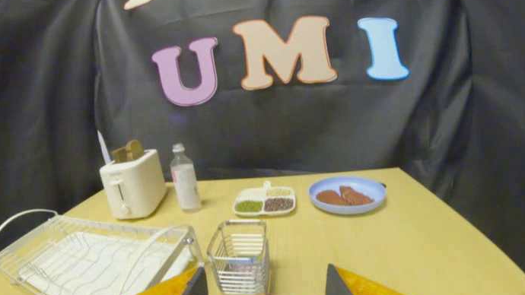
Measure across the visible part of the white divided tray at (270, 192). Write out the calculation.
Real span ≈ 16.2 cm
Edges: (235, 199), (295, 197)
Span in the image = √((295 - 235)² + (199 - 197)²) = 60 px
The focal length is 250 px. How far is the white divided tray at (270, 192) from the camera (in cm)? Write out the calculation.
Distance = focal length × real span / span in the image = 250 × 16.2 / 60 = 67.5 cm
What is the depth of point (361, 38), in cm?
75.9
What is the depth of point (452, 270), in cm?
32.4
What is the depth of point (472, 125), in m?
0.758
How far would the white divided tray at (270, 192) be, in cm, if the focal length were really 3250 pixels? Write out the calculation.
Distance = focal length × real span / span in the image = 3250 × 16.2 / 60 = 877.5 cm
